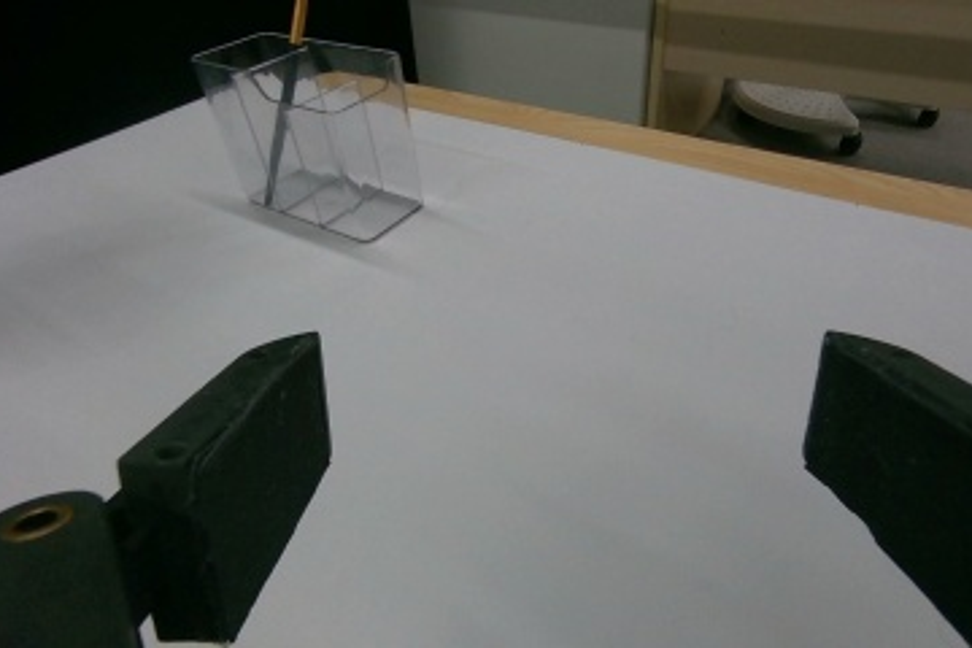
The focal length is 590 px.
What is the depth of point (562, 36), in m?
1.471
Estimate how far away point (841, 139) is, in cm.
174.1
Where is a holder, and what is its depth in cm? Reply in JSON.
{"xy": [336, 139], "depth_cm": 32.7}
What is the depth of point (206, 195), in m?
0.438
